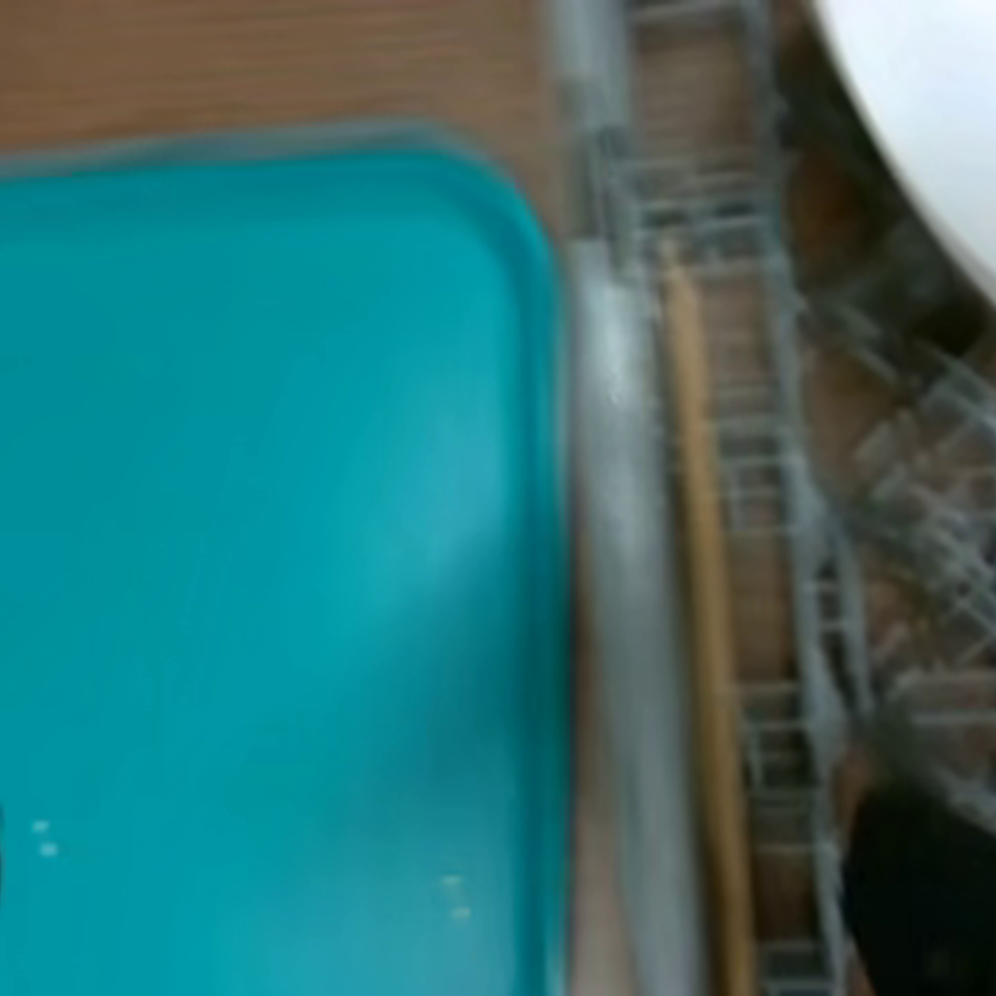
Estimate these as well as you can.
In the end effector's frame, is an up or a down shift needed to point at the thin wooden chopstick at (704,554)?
In the end effector's frame, pointing straight at the thin wooden chopstick at (704,554) requires the gripper to move down.
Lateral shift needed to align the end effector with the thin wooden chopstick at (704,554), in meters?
For the thin wooden chopstick at (704,554): 0.074 m to the right.
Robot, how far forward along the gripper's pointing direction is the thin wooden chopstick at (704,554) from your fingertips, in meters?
Close to 0.136 m.
